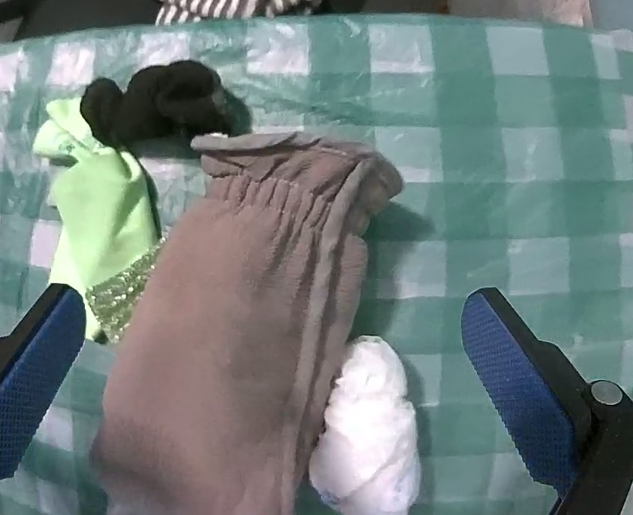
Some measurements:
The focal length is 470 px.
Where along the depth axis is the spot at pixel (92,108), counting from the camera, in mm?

I'd estimate 223 millimeters.

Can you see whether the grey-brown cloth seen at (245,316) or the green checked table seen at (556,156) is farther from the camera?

It's the green checked table.

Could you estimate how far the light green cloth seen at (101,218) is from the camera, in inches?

The camera is 9.1 inches from the light green cloth seen at (101,218).

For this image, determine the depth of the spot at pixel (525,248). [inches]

That's 9.0 inches.

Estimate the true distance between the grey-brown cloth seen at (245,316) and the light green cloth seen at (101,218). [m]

0.109 meters or so.

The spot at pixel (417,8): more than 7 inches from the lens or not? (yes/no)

Yes

